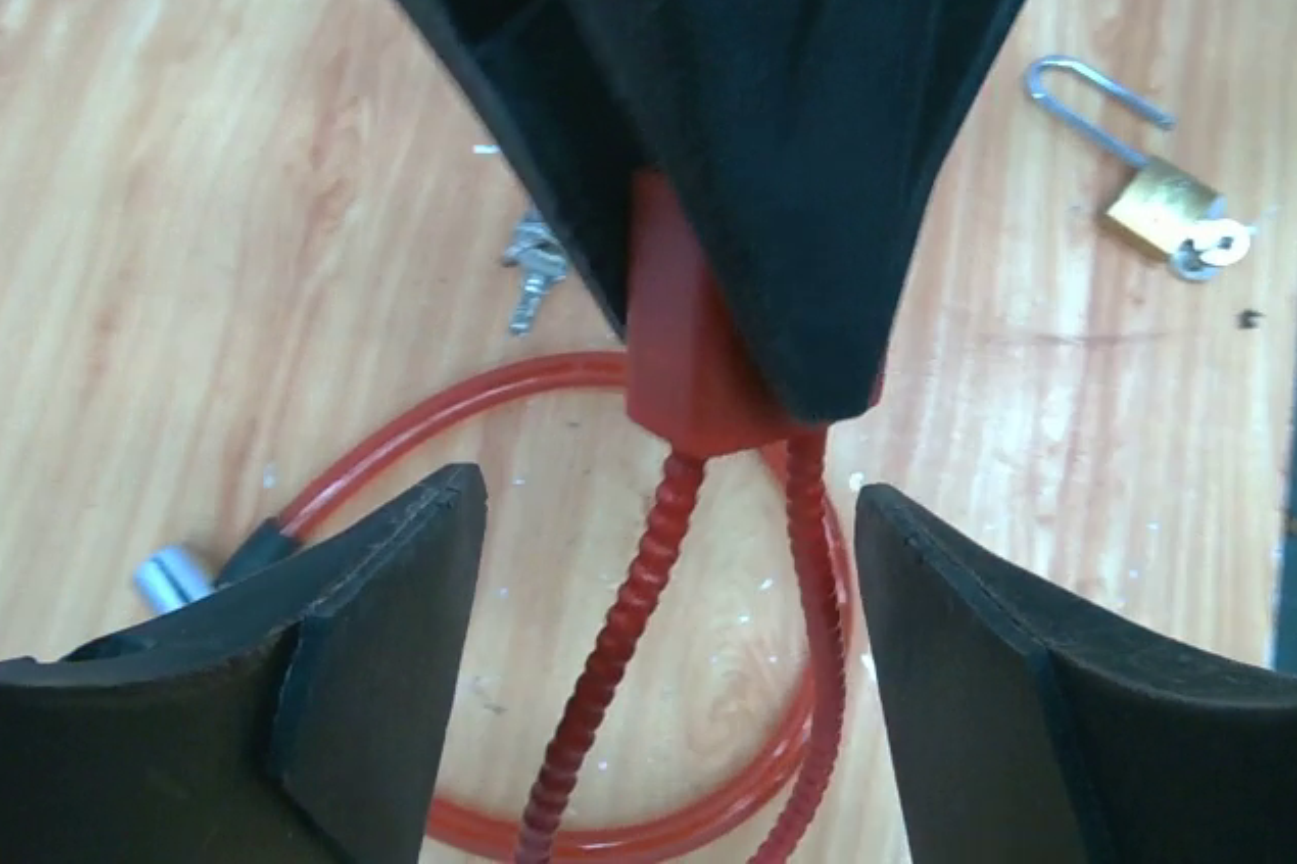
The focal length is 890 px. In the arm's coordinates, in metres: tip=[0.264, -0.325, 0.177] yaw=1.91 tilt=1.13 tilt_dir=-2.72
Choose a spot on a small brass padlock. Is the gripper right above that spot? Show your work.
Small brass padlock: pixel (1163, 215)
Spot straight below the gripper: (752, 555)
Error right in the picture ≈ 0.143 m
Error up in the picture ≈ 0.115 m
Picture right, in the arm's axes = (cos(yaw), sin(yaw)) = (cos(1.91), sin(1.91)) = (-0.333, 0.943)
Picture up, in the arm's axes = (-sin(yaw), cos(yaw)) = (-0.943, -0.333)
Move = error right * picture right + error up * picture up = 0.143 * (-0.333, 0.943) + 0.115 * (-0.943, -0.333) = (-0.156, 0.097) m
Goal = tip + move = (0.264, -0.325) + (-0.156, 0.097) = (0.108, -0.228) m
Distance to move = sqrt((-0.156)^2 + 0.097^2) = 0.184 m
Lined up (within 0.02 m)? 0.184 >= 0.02, so no
